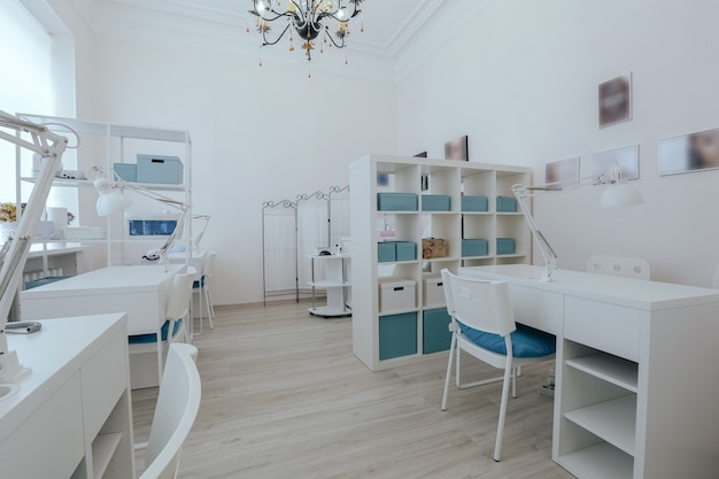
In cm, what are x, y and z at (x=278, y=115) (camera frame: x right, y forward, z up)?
(-132, 542, 202)

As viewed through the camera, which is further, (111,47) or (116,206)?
(111,47)

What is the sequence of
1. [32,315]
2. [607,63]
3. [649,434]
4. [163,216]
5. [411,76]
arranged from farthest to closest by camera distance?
[411,76] > [163,216] > [607,63] > [32,315] > [649,434]

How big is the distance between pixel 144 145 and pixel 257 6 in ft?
9.55

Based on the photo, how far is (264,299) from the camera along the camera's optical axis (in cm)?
531

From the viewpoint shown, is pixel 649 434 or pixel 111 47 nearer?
pixel 649 434

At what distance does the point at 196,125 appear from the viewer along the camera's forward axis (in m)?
4.96

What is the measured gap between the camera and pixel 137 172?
280cm

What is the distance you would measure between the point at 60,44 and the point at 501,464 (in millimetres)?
5763

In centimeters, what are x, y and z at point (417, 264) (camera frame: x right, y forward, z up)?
(52, 301, -23)

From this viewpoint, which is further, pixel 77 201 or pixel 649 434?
pixel 77 201

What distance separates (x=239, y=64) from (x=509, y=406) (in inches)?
221

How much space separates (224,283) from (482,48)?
481 cm

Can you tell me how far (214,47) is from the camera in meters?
5.01

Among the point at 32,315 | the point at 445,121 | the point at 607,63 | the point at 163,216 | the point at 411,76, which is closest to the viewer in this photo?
the point at 32,315

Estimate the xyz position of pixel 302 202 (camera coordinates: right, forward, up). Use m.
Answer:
(-0.95, 5.54, 0.61)

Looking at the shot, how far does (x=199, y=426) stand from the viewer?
2035 millimetres

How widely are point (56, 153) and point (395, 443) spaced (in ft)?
6.43

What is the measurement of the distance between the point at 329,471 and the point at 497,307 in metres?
1.18

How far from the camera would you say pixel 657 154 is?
7.81 ft

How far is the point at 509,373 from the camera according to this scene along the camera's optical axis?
1708 mm

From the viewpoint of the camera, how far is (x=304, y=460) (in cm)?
175

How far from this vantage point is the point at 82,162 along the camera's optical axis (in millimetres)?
4047
